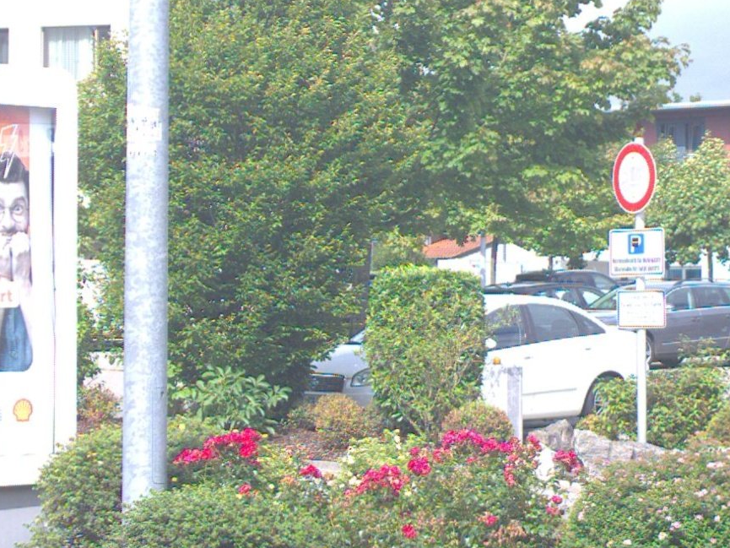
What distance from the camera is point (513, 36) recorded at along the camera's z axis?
29.2 metres

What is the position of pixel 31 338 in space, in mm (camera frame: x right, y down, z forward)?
(-1575, 301, 13655)

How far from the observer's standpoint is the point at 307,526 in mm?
11782

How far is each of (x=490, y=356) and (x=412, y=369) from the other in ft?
4.16

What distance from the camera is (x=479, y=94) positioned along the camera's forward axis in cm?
2966

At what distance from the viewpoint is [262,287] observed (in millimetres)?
26795

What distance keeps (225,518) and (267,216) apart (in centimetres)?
1480

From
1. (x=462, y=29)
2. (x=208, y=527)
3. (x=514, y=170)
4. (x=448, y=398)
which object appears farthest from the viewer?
(x=514, y=170)

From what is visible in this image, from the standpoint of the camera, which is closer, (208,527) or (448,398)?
(208,527)

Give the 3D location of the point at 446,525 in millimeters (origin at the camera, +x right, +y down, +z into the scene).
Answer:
(316, 972, 11241)

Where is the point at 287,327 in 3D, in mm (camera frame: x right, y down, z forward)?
(-734, 501, 27288)

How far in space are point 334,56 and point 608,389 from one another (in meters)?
5.56

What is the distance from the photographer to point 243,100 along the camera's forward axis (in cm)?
2636

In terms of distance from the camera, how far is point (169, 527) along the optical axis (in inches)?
455

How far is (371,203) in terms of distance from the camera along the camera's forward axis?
26794 millimetres

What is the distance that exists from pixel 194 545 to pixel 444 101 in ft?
61.9

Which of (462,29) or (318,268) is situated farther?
(462,29)

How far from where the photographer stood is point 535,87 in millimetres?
30597

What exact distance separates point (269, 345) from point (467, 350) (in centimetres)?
231

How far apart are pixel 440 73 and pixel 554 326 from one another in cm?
289

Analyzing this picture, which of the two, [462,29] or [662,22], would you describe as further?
[662,22]

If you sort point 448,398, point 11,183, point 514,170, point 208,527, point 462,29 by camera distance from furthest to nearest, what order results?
point 514,170 > point 462,29 > point 448,398 > point 11,183 > point 208,527

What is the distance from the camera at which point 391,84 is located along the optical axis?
27.3 meters
